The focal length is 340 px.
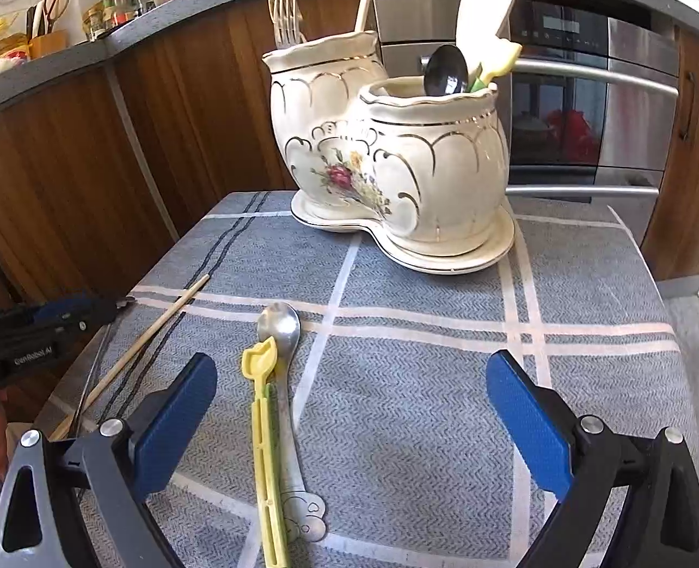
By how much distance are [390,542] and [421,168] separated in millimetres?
172

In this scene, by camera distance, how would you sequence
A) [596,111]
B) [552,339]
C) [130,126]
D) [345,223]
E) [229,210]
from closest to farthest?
[552,339], [345,223], [229,210], [596,111], [130,126]

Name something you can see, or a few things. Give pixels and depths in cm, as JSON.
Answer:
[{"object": "oven", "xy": [587, 87], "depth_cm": 37.4}, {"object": "grey plaid cloth", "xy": [406, 374], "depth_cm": 16.8}, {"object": "yellow utensil", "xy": [264, 440], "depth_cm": 14.3}, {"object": "white ceramic double utensil holder", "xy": [396, 153], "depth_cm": 15.9}, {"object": "counter", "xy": [190, 0], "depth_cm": 31.5}]

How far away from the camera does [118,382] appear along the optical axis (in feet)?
0.614

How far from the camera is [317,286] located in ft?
0.758

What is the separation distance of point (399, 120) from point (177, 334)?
200mm

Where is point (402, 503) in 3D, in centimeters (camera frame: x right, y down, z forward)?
(2.2, 9.4, 12.0)

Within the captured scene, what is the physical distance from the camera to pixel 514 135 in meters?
0.461

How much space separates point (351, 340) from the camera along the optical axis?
0.193m

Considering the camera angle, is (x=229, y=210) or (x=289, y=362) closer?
(x=289, y=362)

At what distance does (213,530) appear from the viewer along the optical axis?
11.6 centimetres

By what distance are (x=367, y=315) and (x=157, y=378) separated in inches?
5.66

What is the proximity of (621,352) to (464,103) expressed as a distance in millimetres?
164

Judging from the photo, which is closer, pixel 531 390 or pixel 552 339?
pixel 531 390

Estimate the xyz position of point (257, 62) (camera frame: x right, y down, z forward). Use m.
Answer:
(-0.141, -0.334, 0.415)

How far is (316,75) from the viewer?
176mm

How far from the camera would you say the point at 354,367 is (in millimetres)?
179

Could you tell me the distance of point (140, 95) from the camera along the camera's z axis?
444 mm
